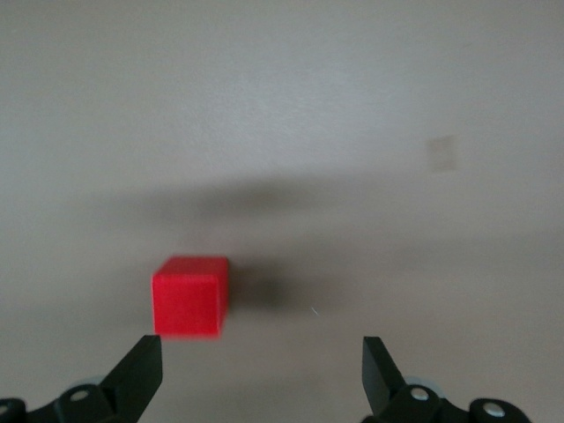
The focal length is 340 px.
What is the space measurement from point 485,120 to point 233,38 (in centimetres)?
21.3

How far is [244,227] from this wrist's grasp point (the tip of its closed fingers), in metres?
0.14

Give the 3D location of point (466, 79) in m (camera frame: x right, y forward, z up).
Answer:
(0.146, 0.273, 0.109)

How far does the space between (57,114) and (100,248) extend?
0.369 feet

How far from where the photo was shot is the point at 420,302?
306 millimetres

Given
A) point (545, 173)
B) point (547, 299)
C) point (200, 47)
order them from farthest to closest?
point (547, 299) > point (545, 173) > point (200, 47)

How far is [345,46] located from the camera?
10.42 inches

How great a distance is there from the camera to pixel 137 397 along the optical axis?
126 mm

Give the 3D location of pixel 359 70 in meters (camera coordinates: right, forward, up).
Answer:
(0.059, 0.268, 0.115)

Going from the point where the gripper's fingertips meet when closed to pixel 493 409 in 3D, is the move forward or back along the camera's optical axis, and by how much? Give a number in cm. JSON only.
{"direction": "back", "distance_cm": 7.0}

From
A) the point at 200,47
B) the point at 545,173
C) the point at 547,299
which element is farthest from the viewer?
the point at 547,299

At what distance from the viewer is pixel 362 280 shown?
0.30 m

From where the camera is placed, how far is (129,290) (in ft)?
0.97

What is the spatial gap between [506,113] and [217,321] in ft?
0.93

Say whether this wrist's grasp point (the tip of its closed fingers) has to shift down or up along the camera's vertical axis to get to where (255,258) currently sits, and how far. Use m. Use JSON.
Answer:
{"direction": "up", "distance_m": 0.025}

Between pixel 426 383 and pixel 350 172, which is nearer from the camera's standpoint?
pixel 350 172

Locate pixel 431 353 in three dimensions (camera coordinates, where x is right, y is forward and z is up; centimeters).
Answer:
(13.7, 31.6, -12.9)

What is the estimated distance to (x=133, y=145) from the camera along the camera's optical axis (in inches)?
10.74

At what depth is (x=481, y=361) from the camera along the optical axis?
1.046 feet

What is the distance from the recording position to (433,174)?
0.939ft

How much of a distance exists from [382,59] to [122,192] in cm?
23.4

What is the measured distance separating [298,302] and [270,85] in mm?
185

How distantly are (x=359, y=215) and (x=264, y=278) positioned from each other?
0.319 feet

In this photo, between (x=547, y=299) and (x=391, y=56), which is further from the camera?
(x=547, y=299)

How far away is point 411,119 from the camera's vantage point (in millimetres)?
277

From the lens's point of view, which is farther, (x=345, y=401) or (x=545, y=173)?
(x=345, y=401)

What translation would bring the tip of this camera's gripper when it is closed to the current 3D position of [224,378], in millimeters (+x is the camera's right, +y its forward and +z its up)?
(-45, 149, -88)
